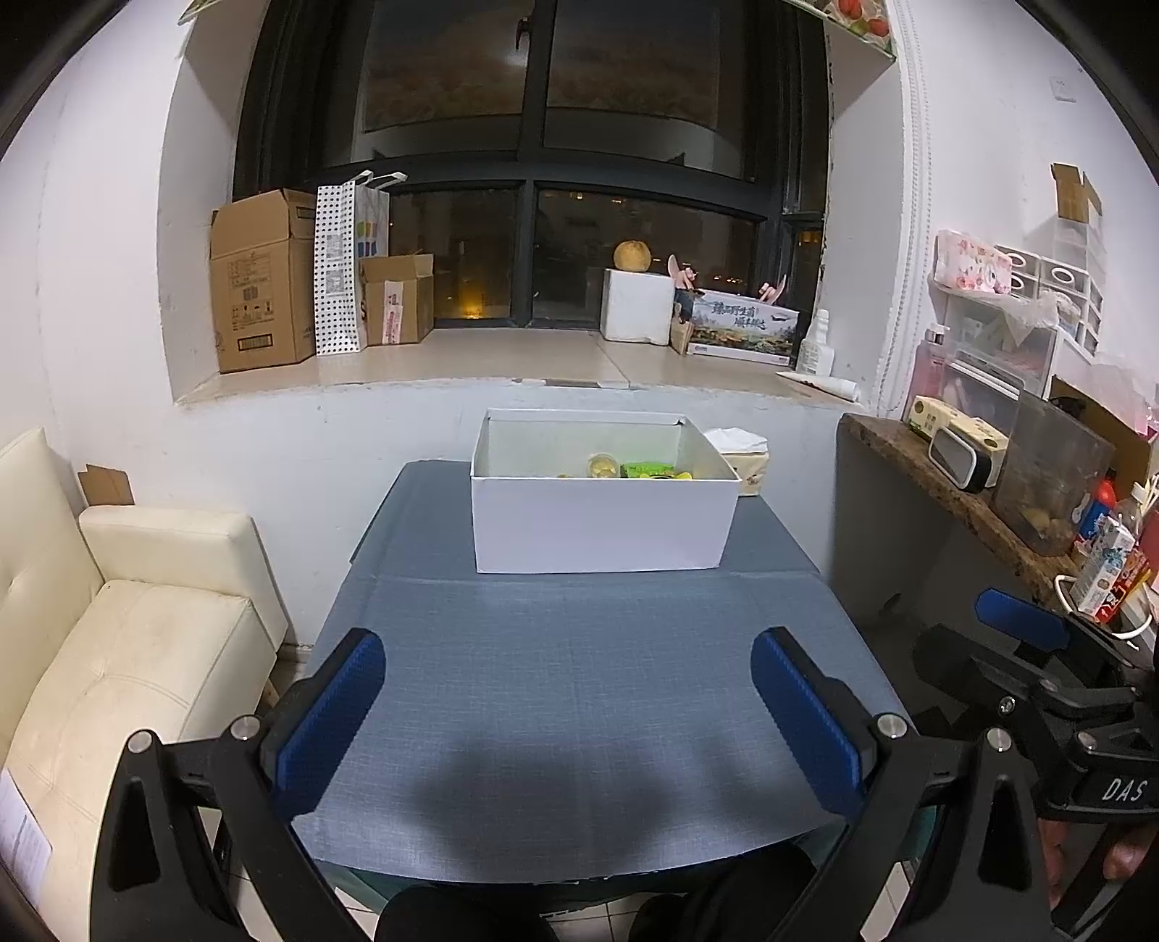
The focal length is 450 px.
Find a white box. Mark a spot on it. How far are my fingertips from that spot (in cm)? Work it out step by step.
Where the fingertips would meet: at (570, 617), depth ≈ 13.1 cm
White box: at (537, 521), depth ≈ 45.4 cm
Ahead = object depth − fingertip depth = 45.4 − 13.1 = 32.3 cm
Right of the fingertips ≈ -3.5 cm
Down from the fingertips ≈ -1.5 cm
Distance = √(ahead² + right² + down²) = √(32.3² + (-3.5)² + (-1.5)²) = 32.5 cm
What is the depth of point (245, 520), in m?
0.73
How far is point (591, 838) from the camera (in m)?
0.24
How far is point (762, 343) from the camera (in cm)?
101.3
